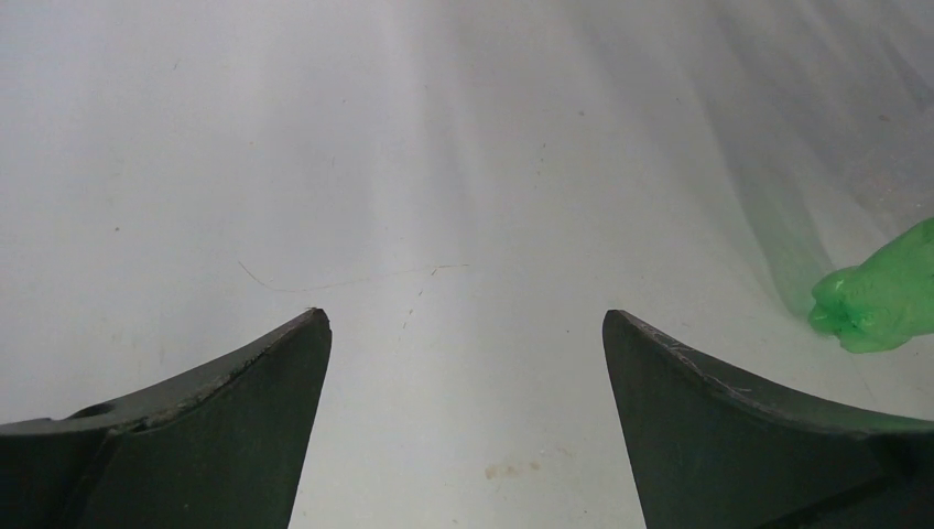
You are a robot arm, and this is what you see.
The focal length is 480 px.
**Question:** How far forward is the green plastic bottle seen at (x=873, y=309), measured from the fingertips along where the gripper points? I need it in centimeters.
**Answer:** 9.1 cm.

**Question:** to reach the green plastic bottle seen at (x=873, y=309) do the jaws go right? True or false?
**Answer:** True

